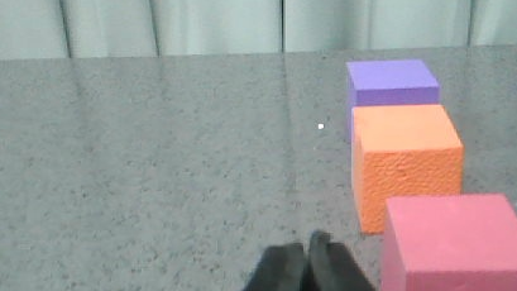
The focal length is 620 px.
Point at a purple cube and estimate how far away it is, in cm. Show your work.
Pixel: (377, 81)
Opposite edges: (348, 100), (439, 97)
Size in the image = √((439 - 348)² + (100 - 97)²) = 91 px
Actual size ≈ 6.6 cm
Distance from the camera = focal length · actual size / size in the image = 620 · 6.6 / 91 = 45.0 cm
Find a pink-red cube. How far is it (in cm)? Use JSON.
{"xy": [464, 271], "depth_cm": 26.2}
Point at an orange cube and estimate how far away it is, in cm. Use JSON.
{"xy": [406, 147], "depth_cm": 36.4}
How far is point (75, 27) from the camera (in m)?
0.67
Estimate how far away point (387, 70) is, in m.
0.47
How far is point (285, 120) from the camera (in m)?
0.54
